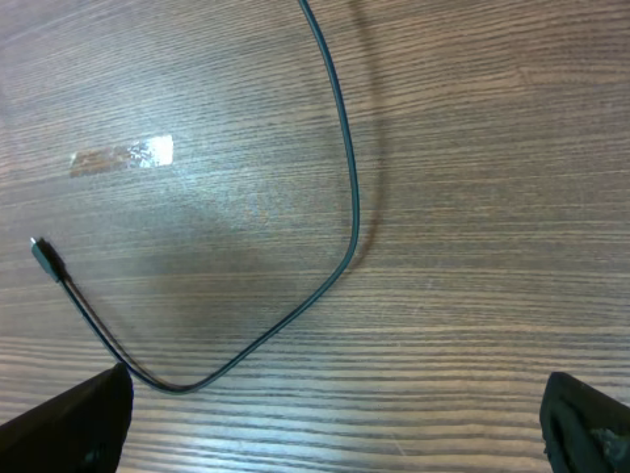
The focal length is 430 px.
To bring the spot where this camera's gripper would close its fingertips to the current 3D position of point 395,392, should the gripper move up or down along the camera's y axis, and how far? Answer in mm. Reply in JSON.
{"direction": "down", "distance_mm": 55}

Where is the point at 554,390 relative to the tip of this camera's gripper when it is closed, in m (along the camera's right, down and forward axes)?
(0.046, -0.002, -0.007)

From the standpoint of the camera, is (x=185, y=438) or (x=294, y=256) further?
(x=185, y=438)

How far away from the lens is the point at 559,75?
20.2 centimetres

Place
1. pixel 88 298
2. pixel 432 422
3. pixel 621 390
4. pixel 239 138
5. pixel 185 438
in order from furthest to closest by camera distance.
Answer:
pixel 88 298
pixel 185 438
pixel 239 138
pixel 432 422
pixel 621 390

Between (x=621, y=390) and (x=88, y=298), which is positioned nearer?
(x=621, y=390)

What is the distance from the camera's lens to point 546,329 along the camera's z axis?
211 millimetres

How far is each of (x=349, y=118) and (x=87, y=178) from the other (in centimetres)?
19.7

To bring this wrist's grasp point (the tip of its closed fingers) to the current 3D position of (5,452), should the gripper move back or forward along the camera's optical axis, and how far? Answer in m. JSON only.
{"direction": "back", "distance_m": 0.032}

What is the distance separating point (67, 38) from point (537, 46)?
309mm

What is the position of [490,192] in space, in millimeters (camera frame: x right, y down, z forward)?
(91, -23, 217)

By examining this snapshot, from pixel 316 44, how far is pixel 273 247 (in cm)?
12.2

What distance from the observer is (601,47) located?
0.639 ft

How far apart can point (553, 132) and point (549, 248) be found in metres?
0.06

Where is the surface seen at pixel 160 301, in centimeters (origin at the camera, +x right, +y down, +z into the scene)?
(-10.5, 4.4, 29.6)

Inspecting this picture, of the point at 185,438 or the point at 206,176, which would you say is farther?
the point at 185,438

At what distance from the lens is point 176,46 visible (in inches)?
10.95

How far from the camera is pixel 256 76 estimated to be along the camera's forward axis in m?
0.26

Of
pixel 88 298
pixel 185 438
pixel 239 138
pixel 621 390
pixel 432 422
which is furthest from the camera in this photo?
pixel 88 298

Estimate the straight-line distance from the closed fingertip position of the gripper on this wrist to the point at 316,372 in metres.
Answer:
0.17

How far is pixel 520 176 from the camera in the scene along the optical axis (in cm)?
21.1

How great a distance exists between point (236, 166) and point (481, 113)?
0.15m

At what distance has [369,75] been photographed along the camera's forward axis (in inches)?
9.26

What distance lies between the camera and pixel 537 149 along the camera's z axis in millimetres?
208

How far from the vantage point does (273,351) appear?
0.878 ft

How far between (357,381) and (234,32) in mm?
224

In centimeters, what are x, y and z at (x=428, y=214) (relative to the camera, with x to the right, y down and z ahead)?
(6.2, -1.2, 22.9)
